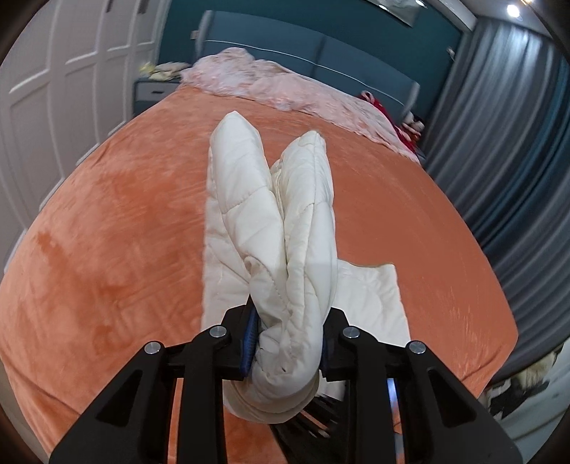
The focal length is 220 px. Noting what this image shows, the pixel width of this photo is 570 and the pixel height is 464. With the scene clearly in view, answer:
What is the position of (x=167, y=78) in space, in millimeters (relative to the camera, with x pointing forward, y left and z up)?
(1184, 879, 1149)

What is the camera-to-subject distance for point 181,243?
378mm

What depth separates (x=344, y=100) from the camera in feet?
4.23

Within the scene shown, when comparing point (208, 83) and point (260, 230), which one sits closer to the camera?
point (260, 230)

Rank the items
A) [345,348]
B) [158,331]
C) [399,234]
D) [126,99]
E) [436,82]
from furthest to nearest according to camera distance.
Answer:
1. [436,82]
2. [126,99]
3. [399,234]
4. [158,331]
5. [345,348]

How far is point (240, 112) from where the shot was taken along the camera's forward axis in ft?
3.09

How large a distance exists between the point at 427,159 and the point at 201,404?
2425mm

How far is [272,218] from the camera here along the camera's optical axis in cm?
10.8

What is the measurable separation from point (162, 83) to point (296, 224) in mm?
1805

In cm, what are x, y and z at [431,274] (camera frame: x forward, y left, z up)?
(53.7, -42.7, -12.3)

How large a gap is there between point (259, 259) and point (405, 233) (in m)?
0.67

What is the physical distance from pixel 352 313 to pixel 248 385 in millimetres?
284

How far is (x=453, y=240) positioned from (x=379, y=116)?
41.90 inches

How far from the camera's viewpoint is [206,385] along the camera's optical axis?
0.05m

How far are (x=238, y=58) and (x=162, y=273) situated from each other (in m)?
1.44

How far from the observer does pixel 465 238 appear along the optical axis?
32.28 inches

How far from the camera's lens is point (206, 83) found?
1.05 m

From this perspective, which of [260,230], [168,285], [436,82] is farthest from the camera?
[436,82]

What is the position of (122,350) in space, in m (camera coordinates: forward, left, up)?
(0.213, 0.228, -0.165)

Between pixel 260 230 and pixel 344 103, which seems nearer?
pixel 260 230

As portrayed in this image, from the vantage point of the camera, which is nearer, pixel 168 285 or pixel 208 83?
pixel 168 285

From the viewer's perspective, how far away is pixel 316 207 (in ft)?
0.35

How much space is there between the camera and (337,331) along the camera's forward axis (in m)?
0.08
